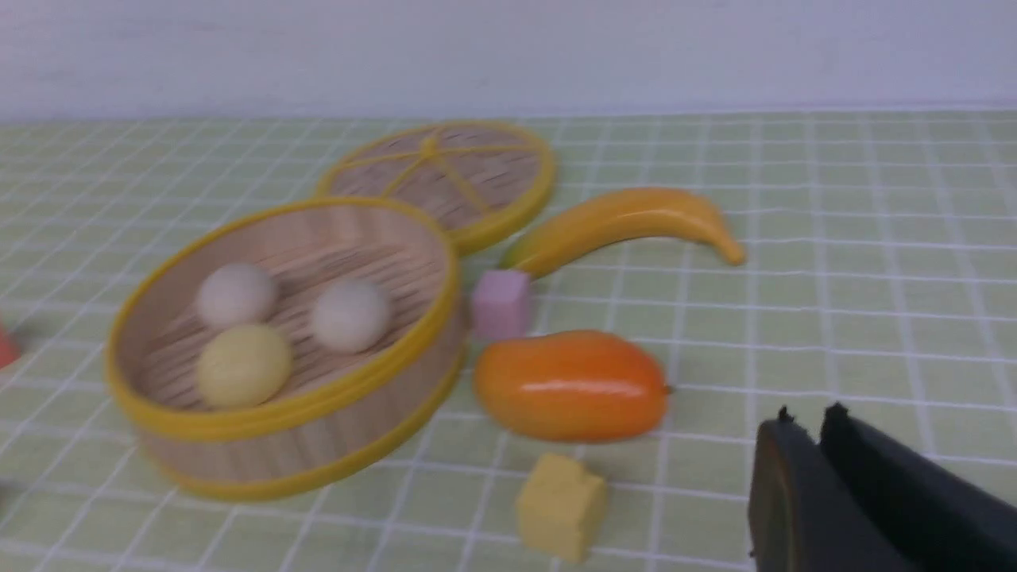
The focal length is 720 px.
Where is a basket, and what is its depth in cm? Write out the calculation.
Position in the image: (259, 454)
Opposite edges: (129, 418), (459, 276)
Apparent span = sqrt((459 - 129)^2 + (418 - 276)^2) = 359 px
Actual span: about 20.6 cm
Depth = focal length * actual span / apparent span = 720 * 20.6 / 359 = 41.3 cm
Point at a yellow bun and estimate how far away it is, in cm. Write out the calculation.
Position in the image: (245, 362)
Opposite edges: (196, 366), (291, 366)
Apparent span = 291 - 196 = 95 px
Actual span: about 5.4 cm
Depth = focal length * actual span / apparent span = 720 * 5.4 / 95 = 40.9 cm
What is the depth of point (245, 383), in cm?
42.7
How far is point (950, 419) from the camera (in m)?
0.41
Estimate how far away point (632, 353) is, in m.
0.41
